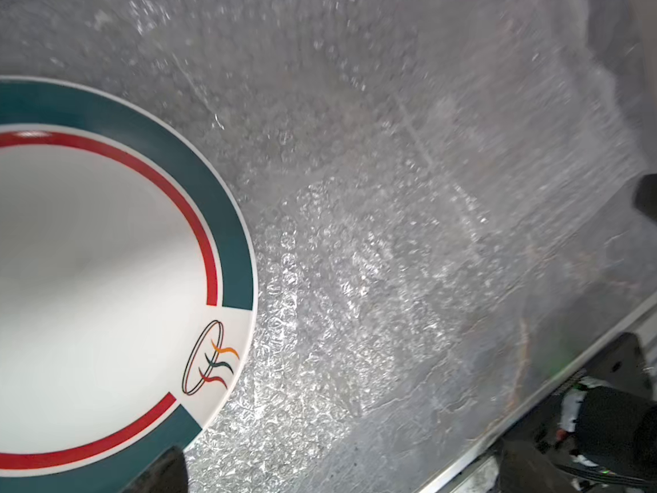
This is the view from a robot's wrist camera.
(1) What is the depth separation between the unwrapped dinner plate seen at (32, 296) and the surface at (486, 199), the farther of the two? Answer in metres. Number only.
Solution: 0.112
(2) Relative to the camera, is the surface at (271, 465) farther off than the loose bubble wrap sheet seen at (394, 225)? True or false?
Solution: false
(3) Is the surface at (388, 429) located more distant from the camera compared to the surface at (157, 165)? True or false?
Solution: true
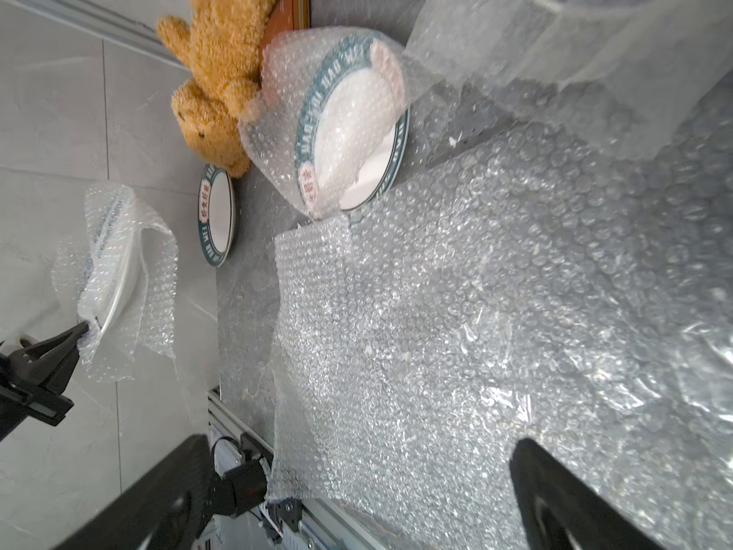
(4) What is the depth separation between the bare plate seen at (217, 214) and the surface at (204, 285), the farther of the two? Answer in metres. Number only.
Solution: 0.099
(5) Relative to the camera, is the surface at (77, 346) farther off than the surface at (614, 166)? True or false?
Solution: true
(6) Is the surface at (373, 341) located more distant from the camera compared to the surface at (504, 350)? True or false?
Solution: true
